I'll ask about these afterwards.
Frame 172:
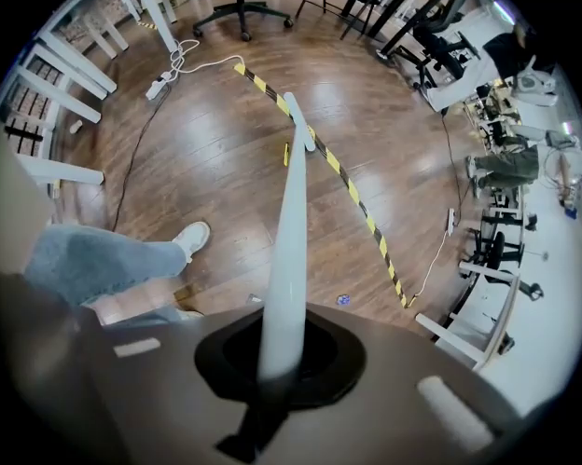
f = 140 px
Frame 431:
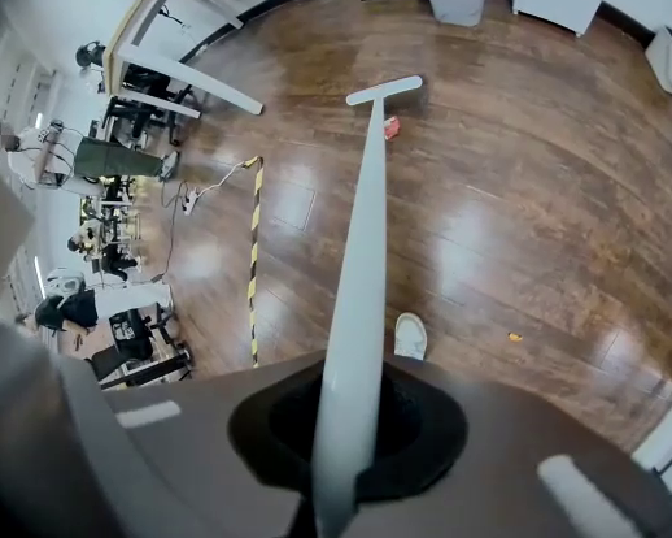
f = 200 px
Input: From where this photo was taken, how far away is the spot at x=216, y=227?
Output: 43.0 inches.
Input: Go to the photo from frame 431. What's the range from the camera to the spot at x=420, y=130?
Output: 19.3 inches.
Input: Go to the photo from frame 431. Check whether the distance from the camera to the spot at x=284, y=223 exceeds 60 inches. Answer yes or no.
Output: No.
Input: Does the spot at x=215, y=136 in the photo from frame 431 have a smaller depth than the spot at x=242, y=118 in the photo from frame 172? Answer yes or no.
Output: No.
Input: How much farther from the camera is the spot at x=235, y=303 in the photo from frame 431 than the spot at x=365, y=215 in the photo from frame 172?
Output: 17.3 inches.
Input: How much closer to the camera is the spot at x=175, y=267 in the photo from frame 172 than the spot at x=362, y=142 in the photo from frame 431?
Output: 7.1 inches.
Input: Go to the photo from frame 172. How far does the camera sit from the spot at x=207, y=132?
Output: 18.7 inches.
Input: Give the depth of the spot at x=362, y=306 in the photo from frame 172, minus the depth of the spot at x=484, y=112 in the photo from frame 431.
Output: 14.0 inches.
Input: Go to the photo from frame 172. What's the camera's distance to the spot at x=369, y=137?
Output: 24.0 inches.
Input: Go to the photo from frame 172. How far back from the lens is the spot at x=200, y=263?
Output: 21.4 inches.
